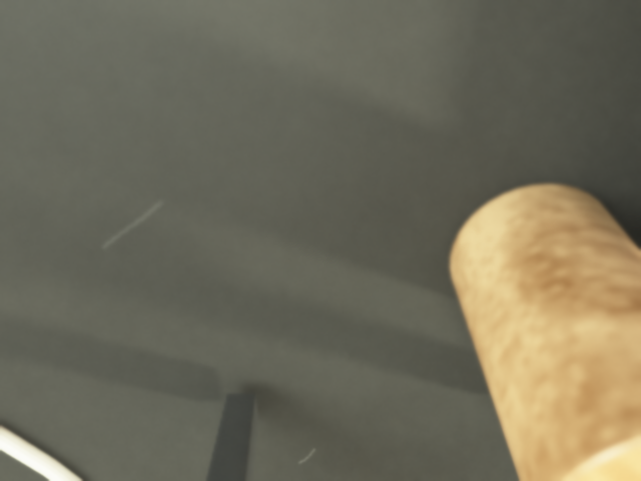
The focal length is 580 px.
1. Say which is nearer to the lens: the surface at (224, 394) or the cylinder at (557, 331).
The cylinder at (557, 331)
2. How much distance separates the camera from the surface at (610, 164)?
10 cm
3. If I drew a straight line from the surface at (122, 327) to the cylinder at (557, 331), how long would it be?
8 cm
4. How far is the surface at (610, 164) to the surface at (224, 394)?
9 cm
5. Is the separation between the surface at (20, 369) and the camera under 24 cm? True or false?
True
